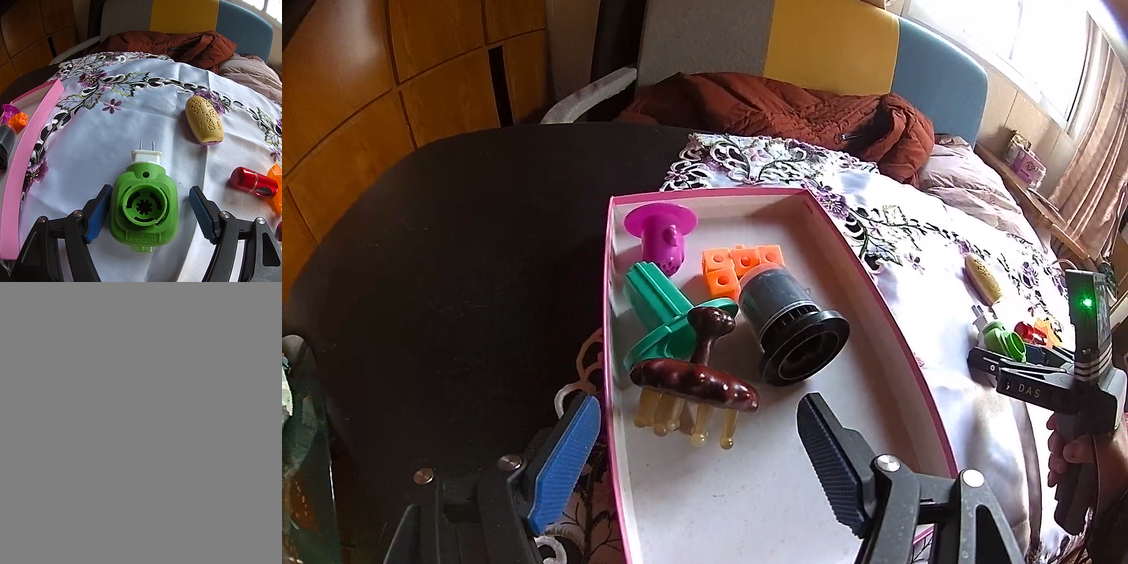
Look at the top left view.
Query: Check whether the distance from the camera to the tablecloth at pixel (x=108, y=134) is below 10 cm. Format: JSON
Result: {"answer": false}
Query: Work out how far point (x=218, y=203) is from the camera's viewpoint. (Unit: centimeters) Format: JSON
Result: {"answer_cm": 10.5}
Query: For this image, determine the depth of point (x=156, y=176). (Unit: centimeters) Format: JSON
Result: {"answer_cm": 9.5}
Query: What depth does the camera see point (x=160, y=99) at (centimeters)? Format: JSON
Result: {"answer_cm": 18.7}
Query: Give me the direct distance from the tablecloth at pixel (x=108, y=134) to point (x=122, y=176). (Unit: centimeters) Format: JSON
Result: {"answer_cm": 6.9}
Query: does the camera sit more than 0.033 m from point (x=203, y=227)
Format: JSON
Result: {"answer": true}
